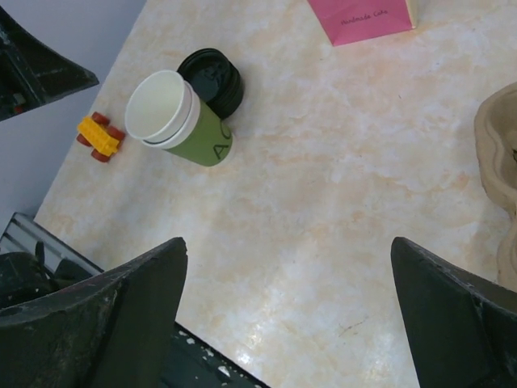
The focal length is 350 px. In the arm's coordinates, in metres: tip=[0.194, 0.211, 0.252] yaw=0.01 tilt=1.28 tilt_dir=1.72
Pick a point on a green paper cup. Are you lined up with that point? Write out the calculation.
Green paper cup: at (170, 120)
Going straight down, the gripper lands at: (392, 297)
Error right in the image ≈ -0.194 m
Error up in the image ≈ 0.179 m
Image right, in the arm's axes = (cos(yaw), sin(yaw)) = (cos(0.01), sin(0.01)) = (1.000, 0.010)
Image up, in the arm's axes = (-sin(yaw), cos(yaw)) = (-0.010, 1.000)
Move = error right × image right + error up × image up = -0.194 × (1.000, 0.010) + 0.179 × (-0.010, 1.000) = (-0.196, 0.177) m
New position = tip + move = (0.194, 0.211) + (-0.196, 0.177) = (-0.002, 0.388) m
Length of the move = √((-0.196)² + 0.177²) = 0.264 m
Lined up (within 0.02 m)? 0.264 ≥ 0.02, so no
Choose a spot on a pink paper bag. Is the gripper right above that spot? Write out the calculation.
Pink paper bag: at (356, 20)
Going straight down, the gripper lands at: (392, 297)
Error right in the image ≈ -0.003 m
Error up in the image ≈ 0.326 m
Image right, in the arm's axes = (cos(yaw), sin(yaw)) = (cos(0.01), sin(0.01)) = (1.000, 0.010)
Image up, in the arm's axes = (-sin(yaw), cos(yaw)) = (-0.010, 1.000)
Move = error right × image right + error up × image up = -0.003 × (1.000, 0.010) + 0.326 × (-0.010, 1.000) = (-0.006, 0.326) m
New position = tip + move = (0.194, 0.211) + (-0.006, 0.326) = (0.188, 0.537) m
Length of the move = √((-0.006)² + 0.326²) = 0.326 m
Lined up (within 0.02 m)? 0.326 ≥ 0.02, so no
